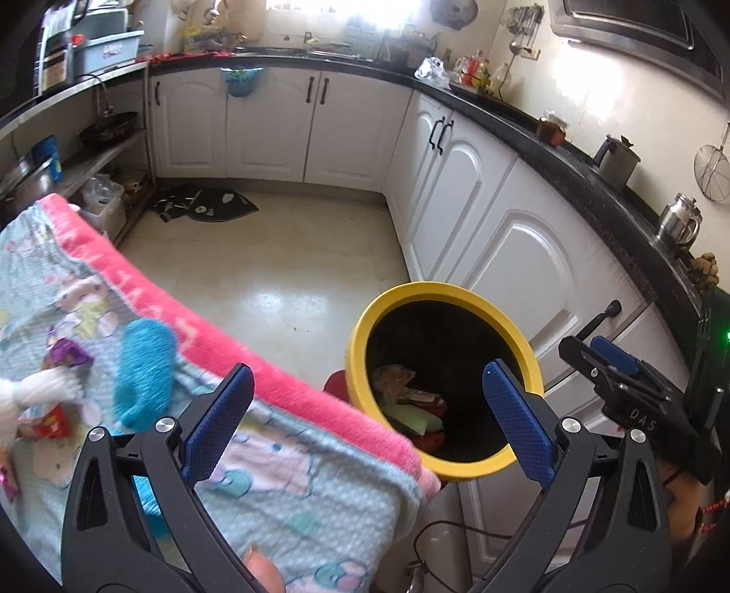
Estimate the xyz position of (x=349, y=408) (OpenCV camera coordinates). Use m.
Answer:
(-0.013, 0.095, 0.215)

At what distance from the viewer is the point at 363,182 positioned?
1.360m

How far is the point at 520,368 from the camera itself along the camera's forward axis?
0.348 m

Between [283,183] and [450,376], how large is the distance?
1.234 metres

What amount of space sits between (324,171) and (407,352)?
1118 mm

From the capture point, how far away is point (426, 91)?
0.848 m

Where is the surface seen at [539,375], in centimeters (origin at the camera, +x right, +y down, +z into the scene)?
(24.1, 11.8, 32.2)

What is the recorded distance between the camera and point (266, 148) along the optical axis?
115.4 cm

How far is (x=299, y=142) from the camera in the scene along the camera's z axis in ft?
3.799

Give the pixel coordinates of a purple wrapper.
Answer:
(69, 356)

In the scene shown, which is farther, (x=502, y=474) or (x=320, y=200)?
(x=320, y=200)

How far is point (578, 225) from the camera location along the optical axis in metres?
0.330

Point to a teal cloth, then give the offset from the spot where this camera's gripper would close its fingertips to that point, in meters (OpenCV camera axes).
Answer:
[142,370], offset (-0.148, 0.018, 0.008)

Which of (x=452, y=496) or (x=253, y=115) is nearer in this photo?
(x=452, y=496)

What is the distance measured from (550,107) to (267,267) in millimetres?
1430

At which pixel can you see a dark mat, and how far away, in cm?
(205, 208), 116.4 cm

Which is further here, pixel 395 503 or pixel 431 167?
pixel 431 167

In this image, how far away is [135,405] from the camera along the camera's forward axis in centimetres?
12.4

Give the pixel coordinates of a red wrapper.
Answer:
[50,422]

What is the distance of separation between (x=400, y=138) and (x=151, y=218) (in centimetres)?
125.9

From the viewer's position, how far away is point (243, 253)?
41.53 inches
